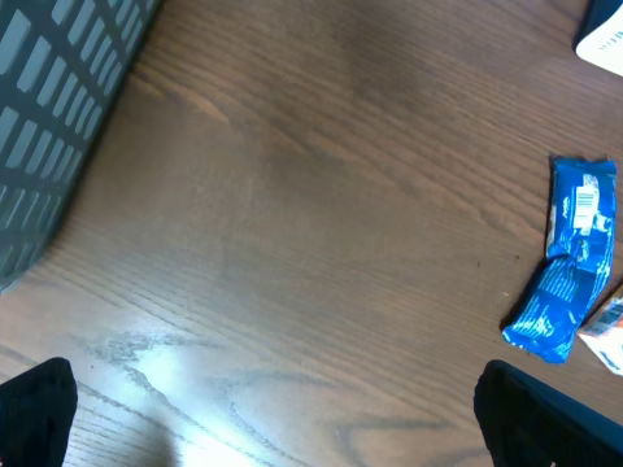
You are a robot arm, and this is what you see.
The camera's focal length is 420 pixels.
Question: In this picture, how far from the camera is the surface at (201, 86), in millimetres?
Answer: About 357 mm

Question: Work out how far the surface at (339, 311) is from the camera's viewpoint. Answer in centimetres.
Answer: About 37.6 cm

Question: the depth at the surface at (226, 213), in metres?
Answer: About 0.359 m

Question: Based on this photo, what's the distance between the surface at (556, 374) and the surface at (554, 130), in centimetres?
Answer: About 23.0 cm

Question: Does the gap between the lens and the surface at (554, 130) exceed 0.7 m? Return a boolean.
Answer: False

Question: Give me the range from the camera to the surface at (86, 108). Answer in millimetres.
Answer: About 281 mm

